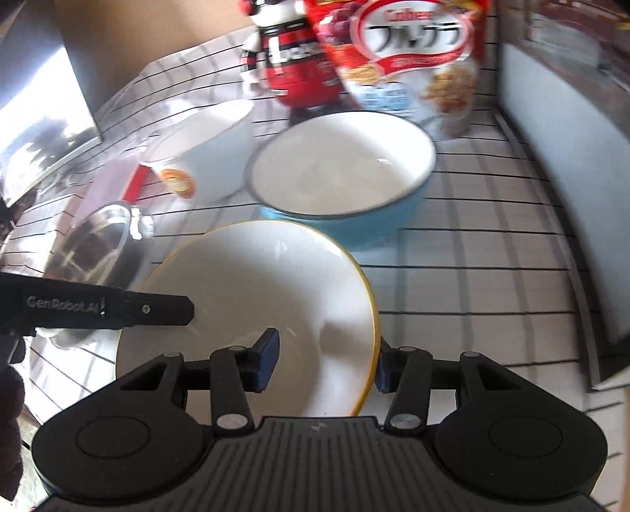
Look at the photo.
Not the pixel distance, the real one: how far is the spot at pixel [365, 81] from the spot at pixel [217, 457]?
1: 0.331m 2: 0.235m 3: 0.119m 4: 0.167m
1
Tell me whether the spot at pixel [217, 457] is closer to the camera than the spot at pixel [365, 81].
1: Yes 2: No
1
Of the spot at pixel [196, 35] and the spot at pixel [382, 117], which is a longer way from the camera?
1: the spot at pixel [196, 35] 2: the spot at pixel [382, 117]
1
How far does the spot at pixel [332, 106] lie from the point of view of this shot?
1: 0.345m 2: 0.574m
1
Now find how far the spot at pixel [332, 106] is from the spot at pixel [382, 117].
1: 0.151m 2: 0.103m
1
